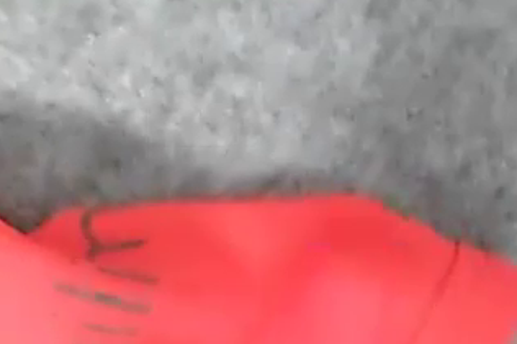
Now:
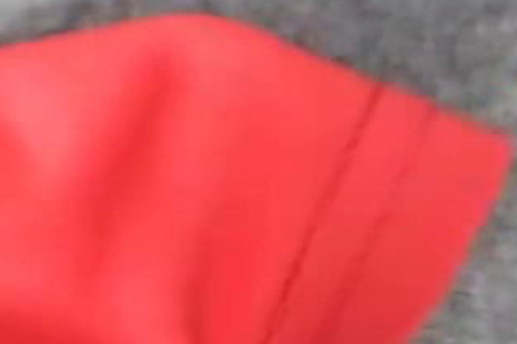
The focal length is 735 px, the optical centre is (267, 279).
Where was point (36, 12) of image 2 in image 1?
[243, 181]
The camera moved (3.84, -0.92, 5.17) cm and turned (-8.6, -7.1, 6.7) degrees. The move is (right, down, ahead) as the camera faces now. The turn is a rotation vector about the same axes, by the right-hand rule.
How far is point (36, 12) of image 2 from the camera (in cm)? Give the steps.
In image 1: (243, 181)
Lens distortion: small
With the camera's turn undone = (243, 181) rotated by (8.6, 7.1, -6.7) degrees = (317, 63)
Parallax in x = 317 − 36 = 281 px
Pixels from centre = 317 − 267 = 50 px
Depth = (focal length × move right − pixels from centre × move ahead) / parallax = (735 × 3.84 − 50 × 5.17) / 281 = (2822.4 − 258.5) / 281 = 2563.9 / 281 = 9.1 cm
